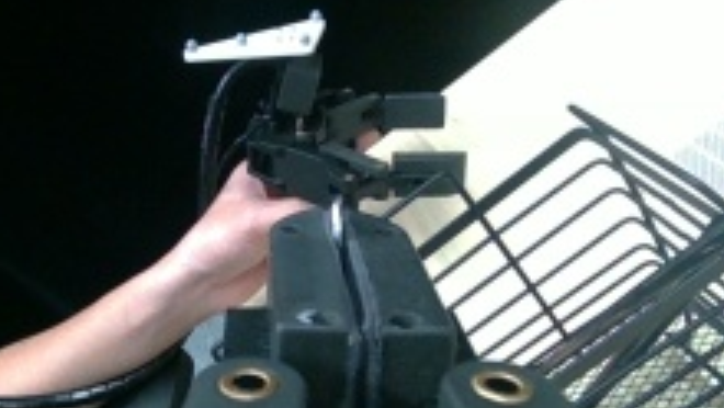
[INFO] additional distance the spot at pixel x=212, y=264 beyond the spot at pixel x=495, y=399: 35.6 cm.
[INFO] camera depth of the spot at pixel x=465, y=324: 40.5 cm.
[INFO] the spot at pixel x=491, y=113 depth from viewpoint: 51.6 cm.
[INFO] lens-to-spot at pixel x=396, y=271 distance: 9.4 cm.
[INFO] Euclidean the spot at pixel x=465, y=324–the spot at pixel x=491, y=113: 17.3 cm.
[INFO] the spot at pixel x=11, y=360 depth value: 45.4 cm.
